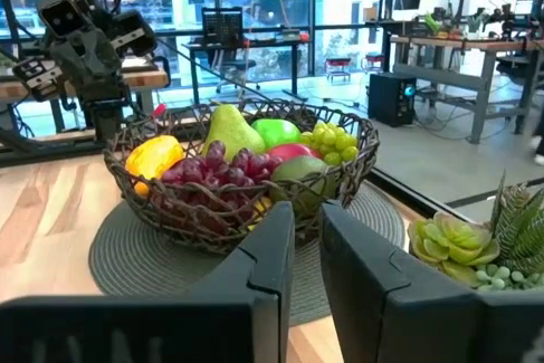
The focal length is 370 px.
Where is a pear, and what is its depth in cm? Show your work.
Pixel: (230, 130)
Endpoints: (210, 127), (264, 143)
Size in pixels = sqrt((264 - 210)**2 + (143 - 127)**2) = 56 px
Real size ~ 6.9 cm
Distance from the camera = focal length * real size / size in pixels = 370 * 6.9 / 56 = 45.6 cm
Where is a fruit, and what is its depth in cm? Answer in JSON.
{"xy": [277, 130], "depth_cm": 49.5}
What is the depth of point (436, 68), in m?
3.52
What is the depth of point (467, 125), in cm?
346.2
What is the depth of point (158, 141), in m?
0.43
